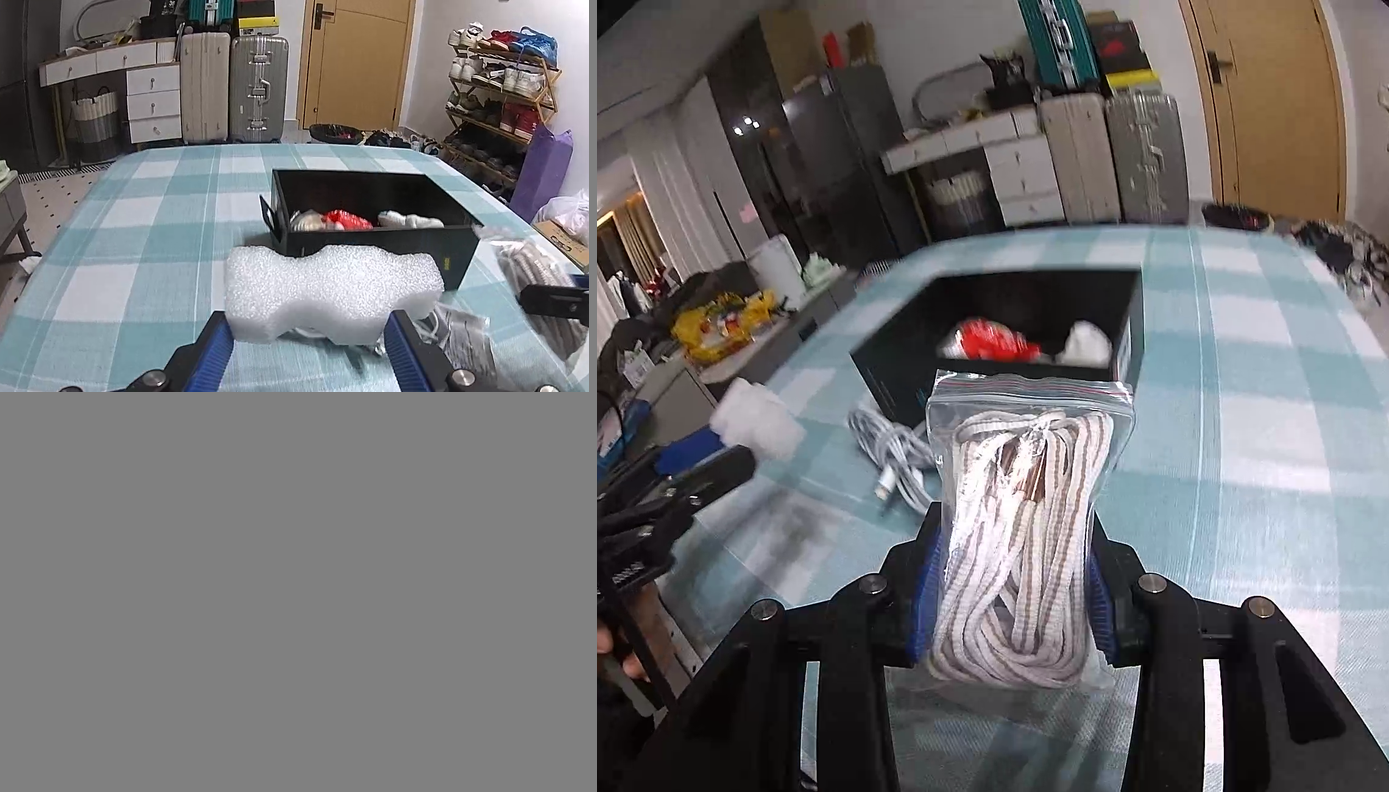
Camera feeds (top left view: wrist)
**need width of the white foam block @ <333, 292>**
4.1 cm

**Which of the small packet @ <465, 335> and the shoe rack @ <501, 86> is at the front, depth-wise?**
The small packet

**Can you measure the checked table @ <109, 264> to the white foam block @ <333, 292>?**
25.5 cm

